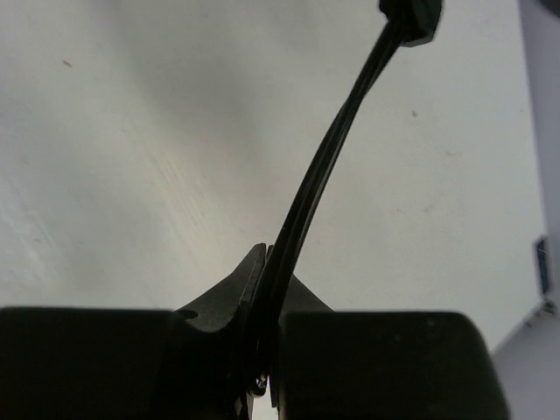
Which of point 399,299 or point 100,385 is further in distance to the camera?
point 399,299

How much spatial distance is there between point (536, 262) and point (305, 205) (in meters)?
0.653

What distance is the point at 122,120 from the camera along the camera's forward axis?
0.241 m

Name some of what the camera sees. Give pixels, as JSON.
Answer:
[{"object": "thin black cord", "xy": [328, 166]}, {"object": "black plug", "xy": [413, 16]}]

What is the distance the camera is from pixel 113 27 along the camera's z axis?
228 millimetres

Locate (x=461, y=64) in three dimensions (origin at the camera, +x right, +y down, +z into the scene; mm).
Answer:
(218, -181, 407)

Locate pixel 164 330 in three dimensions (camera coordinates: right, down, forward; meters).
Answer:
(-0.011, 0.011, 0.033)

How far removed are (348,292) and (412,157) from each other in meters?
0.171

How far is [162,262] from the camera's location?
0.892 ft

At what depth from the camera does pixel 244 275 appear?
0.105 m

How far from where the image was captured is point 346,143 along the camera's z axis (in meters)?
0.342

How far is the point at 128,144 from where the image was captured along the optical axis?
0.245 metres

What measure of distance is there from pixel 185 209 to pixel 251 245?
6.8 cm

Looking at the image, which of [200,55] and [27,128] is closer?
[27,128]

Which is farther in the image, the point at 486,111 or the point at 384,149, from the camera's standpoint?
the point at 486,111

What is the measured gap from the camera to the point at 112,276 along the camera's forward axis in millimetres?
255

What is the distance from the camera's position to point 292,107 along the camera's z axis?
1.004ft

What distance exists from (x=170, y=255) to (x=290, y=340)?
25.9cm
